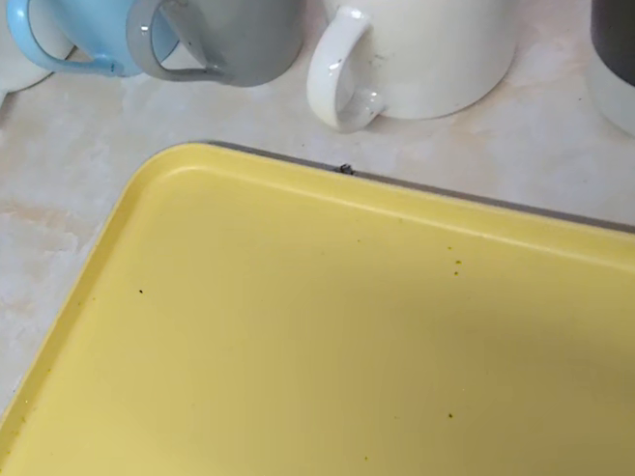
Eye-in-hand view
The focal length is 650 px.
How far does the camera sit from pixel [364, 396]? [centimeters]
Pixel [364, 396] lies at roughly 26.9 centimeters from the camera.
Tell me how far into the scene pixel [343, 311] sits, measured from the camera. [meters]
Pixel [343, 311] is at a depth of 0.287 meters.
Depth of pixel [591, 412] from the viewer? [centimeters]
The depth of pixel [591, 412] is 25.3 centimeters.
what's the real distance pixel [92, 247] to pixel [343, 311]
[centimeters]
distance from pixel [92, 247] to pixel [343, 311] is roughly 12.9 centimeters
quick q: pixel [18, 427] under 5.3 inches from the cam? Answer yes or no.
No.
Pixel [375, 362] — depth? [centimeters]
The z-distance from the camera to pixel [375, 362] is 27.4 centimeters.
